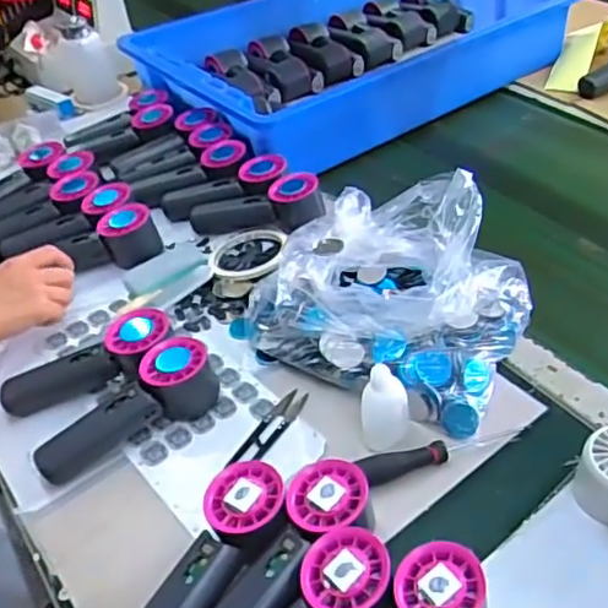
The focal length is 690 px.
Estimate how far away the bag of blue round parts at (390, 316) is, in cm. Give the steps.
Opposite edges: (289, 234), (521, 335)
True size ≈ 23.5 cm
Size in the image = √((521 − 289)² + (335 − 234)²) = 253 px
Distance = focal length × true size / size in the image = 690 × 23.5 / 253 = 64.1 cm
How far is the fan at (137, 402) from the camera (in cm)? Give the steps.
Opposite edges: (33, 456), (213, 367)
True size ≈ 17.2 cm
Size in the image = √((213 − 33)² + (456 − 367)²) = 201 px
Distance = focal length × true size / size in the image = 690 × 17.2 / 201 = 59.0 cm
